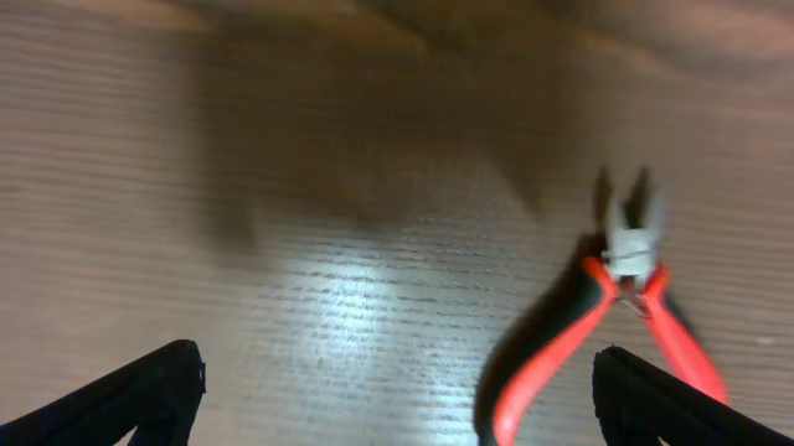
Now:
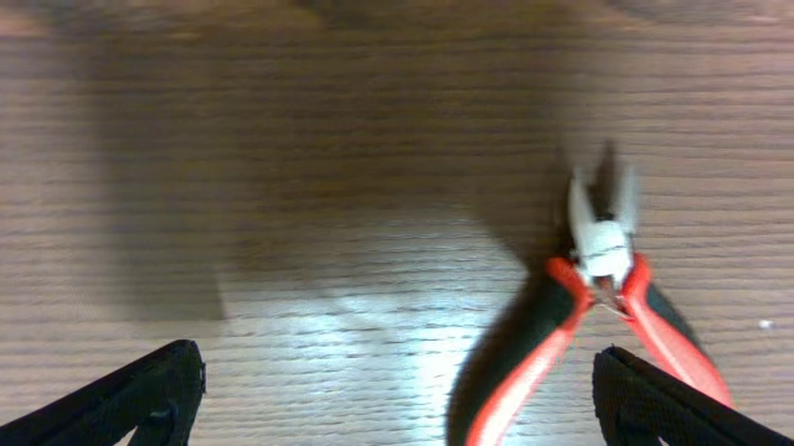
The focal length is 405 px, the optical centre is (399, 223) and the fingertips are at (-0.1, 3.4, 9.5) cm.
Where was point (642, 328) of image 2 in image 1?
[657, 328]
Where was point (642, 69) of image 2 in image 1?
[677, 112]
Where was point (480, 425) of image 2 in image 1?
[506, 400]
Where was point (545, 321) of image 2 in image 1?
[573, 311]
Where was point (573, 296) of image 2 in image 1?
[601, 291]
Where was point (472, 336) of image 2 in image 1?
[509, 317]
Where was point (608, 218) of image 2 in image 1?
[638, 227]
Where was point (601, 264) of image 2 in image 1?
[628, 265]
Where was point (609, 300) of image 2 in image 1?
[631, 300]
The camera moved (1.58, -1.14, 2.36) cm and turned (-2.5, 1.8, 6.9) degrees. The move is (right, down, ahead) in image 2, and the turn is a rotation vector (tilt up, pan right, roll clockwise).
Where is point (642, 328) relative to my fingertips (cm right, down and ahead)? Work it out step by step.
In image 1: (657, 328)
Lens distortion: small
Without the rotation = (657, 328) rotated by (2.5, -1.8, -6.9) degrees = (647, 278)
Shift in y = 278 − 328 = -50 px
Pixels from centre = 278 − 223 = 55 px
Depth = (focal length × move down − pixels from centre × move ahead) / shift = (405 × (-1.14) − 55 × 2.36) / (-50) = (-461.7 − 129.8) / (-50) = -591.5 / (-50) = 11.8 cm
Right of the camera = (x − centre x) × depth / focal length = (642 − 399) × 11.8 / 405 = 7.1 cm
Down from the camera = (y − centre y) × depth / focal length = (328 − 223) × 11.8 / 405 = 3.1 cm
Offset = (right, down, depth) − fingertips = (7.1, 3.1, 11.8) − (-0.1, 3.4, 9.5) = (7.2, -0.3, 2.3) cm
If I closed now, would that point be between the fingertips? no
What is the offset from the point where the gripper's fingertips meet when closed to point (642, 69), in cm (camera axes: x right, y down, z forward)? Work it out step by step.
In image 1: (677, 112)
Lens distortion: small
Without the rotation = (677, 112) rotated by (2.5, -1.8, -6.9) degrees = (646, 63)
Shift in y = 63 − 69 = -6 px, too small to triangulate
Depth by eye ≈ 10.0 cm
Right of the camera = (x − centre x) × depth / focal length = (642 − 399) × 10.0 / 405 = 6.0 cm
Down from the camera = (y − centre y) × depth / focal length = (69 − 223) × 10.0 / 405 = -3.8 cm
Offset = (right, down, depth) − fingertips = (6.0, -3.8, 10.0) − (-0.1, 3.4, 9.5) = (6.1, -7.2, 0.5) cm
If I closed now, would that point be between the fingertips? no
